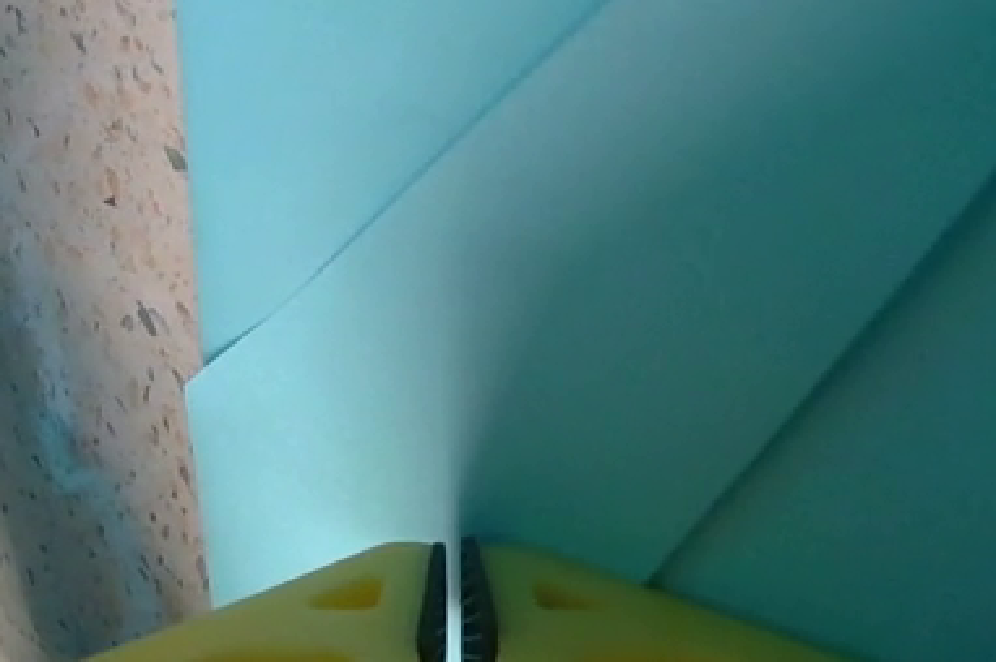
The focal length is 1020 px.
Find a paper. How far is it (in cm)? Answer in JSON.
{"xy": [551, 353], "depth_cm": 7.8}
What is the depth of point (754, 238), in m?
0.063
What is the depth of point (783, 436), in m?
0.066
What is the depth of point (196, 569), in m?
0.142
